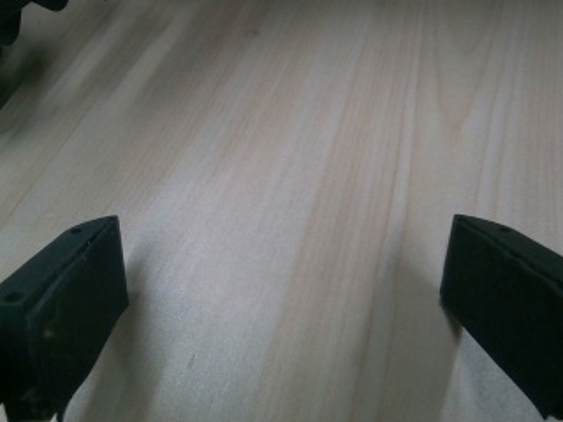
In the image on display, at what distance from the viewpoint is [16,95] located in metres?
0.127

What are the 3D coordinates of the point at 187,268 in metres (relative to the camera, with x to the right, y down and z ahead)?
(-0.026, 0.016, 0.103)

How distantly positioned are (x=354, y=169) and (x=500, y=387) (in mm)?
69

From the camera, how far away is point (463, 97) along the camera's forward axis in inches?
5.64

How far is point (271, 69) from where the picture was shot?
142mm

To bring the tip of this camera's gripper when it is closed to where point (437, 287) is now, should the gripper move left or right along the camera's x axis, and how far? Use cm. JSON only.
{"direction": "right", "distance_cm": 4.3}

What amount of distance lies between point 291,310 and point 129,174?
2.52 inches

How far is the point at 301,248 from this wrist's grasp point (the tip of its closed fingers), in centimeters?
0.9

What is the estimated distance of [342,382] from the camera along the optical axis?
9.4 centimetres

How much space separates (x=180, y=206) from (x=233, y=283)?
0.094 ft

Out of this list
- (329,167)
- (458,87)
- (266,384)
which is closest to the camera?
(266,384)

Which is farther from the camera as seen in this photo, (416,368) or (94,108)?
(94,108)

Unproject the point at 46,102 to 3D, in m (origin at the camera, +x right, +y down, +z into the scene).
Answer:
(-0.082, -0.038, 0.126)

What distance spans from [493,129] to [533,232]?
0.039 m

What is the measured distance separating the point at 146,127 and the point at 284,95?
0.049 meters

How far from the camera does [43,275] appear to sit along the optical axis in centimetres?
5.7

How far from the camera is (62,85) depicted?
0.130 meters

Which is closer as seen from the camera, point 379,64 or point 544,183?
point 544,183

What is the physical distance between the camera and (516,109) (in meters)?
0.143

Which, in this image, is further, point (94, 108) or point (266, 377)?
point (94, 108)

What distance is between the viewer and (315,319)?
0.100 metres

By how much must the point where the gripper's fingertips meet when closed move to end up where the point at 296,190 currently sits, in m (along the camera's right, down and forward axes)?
(0.005, -0.014, 0.004)

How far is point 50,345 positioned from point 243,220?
6.4 centimetres

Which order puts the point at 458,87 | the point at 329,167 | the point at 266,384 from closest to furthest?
the point at 266,384, the point at 329,167, the point at 458,87

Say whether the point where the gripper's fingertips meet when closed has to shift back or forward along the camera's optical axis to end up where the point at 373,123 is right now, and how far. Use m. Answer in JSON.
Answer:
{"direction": "forward", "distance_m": 0.020}

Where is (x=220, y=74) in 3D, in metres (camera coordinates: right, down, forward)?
(-0.023, -0.050, 0.139)

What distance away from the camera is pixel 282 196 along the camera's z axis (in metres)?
0.117
